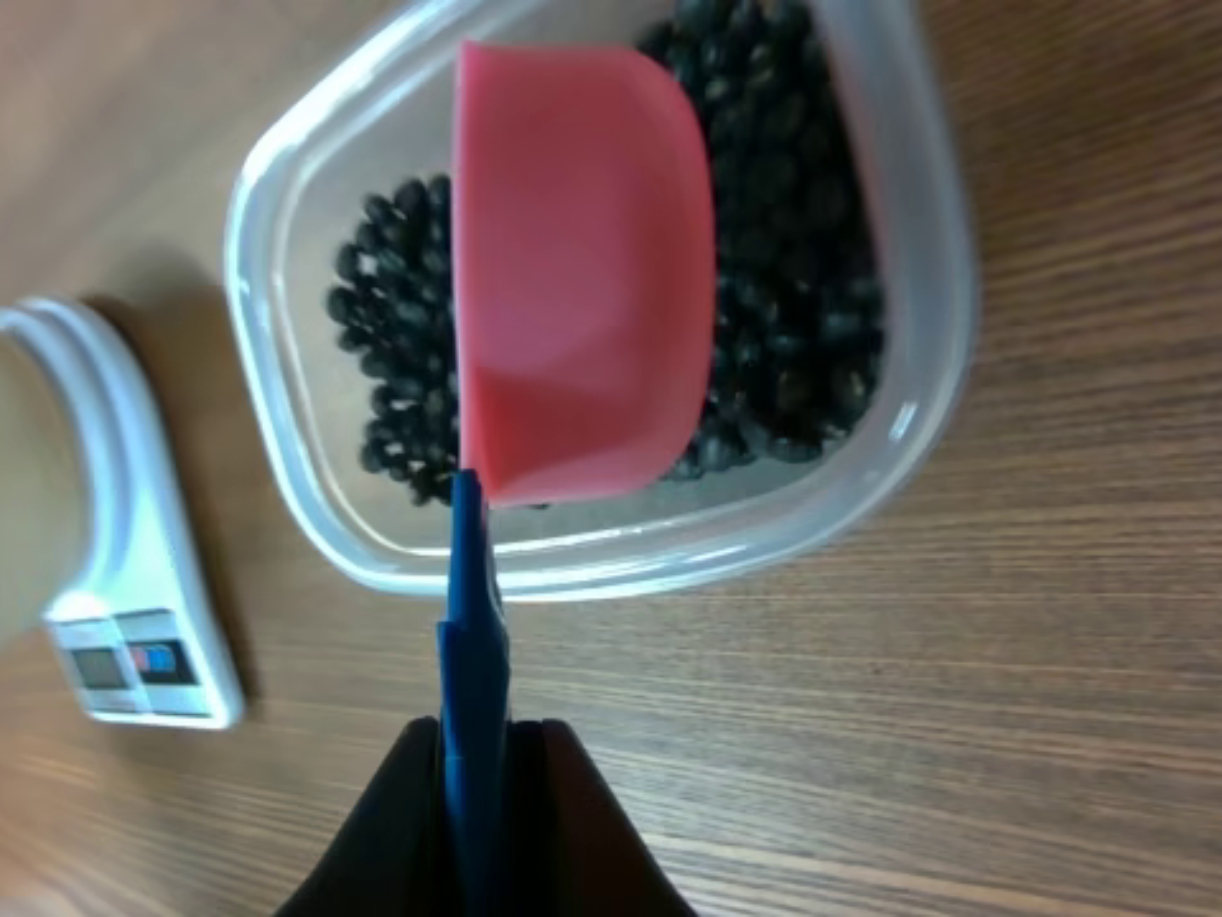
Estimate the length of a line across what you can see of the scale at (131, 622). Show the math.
Physical size ≈ 21.6 cm
Edges: (38, 300), (163, 725)
Apparent size = √((163 - 38)² + (725 - 300)²) = 443 px
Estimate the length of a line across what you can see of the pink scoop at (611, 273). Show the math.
Physical size ≈ 4.1 cm
Edges: (456, 273), (714, 273)
Apparent size = 714 - 456 = 258 px
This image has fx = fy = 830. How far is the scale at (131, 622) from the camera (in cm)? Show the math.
Depth = focal length · physical size / apparent size = 830 · 21.6 / 443 = 40.5 cm
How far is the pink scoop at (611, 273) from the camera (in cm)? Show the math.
Depth = focal length · physical size / apparent size = 830 · 4.1 / 258 = 13.2 cm
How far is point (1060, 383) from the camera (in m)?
0.166
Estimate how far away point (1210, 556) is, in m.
0.156
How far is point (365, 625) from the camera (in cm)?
32.3
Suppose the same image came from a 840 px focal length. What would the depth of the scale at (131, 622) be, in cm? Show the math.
Depth = focal length · physical size / apparent size = 840 · 21.6 / 443 = 41.0 cm
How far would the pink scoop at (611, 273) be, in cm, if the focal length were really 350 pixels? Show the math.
Depth = focal length · physical size / apparent size = 350 · 4.1 / 258 = 5.6 cm
